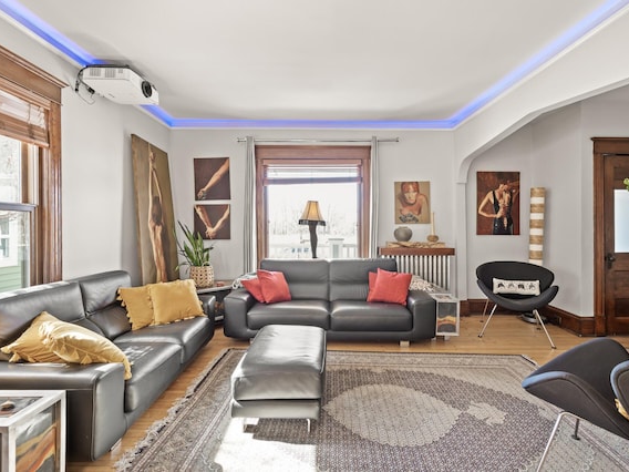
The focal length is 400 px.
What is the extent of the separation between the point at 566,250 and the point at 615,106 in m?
1.69

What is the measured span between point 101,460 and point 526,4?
372cm

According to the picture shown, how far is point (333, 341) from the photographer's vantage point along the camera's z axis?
4.18 m

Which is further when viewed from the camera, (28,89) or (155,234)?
(155,234)

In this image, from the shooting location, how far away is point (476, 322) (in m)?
5.03

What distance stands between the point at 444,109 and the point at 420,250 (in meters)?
1.83

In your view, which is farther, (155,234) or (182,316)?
(155,234)

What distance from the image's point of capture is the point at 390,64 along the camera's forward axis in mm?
3533

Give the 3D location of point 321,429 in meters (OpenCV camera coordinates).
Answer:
(0.05, 1.17, 2.40)

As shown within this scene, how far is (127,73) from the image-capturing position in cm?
338

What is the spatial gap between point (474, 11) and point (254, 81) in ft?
6.99

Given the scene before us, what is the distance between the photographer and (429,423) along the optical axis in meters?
2.46

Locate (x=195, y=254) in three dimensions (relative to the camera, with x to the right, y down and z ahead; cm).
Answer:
(-148, 23, 499)

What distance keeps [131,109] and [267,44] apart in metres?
2.07

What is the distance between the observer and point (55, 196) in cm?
316

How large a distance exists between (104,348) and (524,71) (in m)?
4.00

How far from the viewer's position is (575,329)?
4447mm

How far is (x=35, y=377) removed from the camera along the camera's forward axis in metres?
2.02

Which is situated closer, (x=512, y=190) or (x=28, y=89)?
(x=28, y=89)

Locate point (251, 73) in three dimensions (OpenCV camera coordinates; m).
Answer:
(-0.59, -1.53, 3.75)

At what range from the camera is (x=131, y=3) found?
8.48 feet

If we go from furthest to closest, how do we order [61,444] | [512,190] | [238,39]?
[512,190] → [238,39] → [61,444]

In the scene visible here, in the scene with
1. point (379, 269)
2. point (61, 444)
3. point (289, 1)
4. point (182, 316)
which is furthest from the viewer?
point (379, 269)
